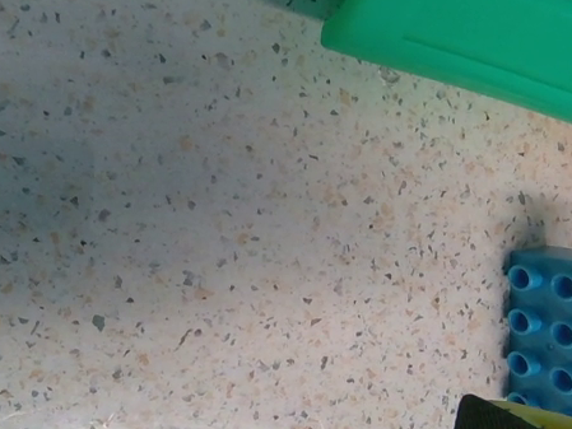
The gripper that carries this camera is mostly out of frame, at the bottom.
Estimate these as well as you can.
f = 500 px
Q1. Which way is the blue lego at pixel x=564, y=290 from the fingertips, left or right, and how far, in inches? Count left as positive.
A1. -4.4

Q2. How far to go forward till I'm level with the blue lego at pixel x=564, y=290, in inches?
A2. 2.8

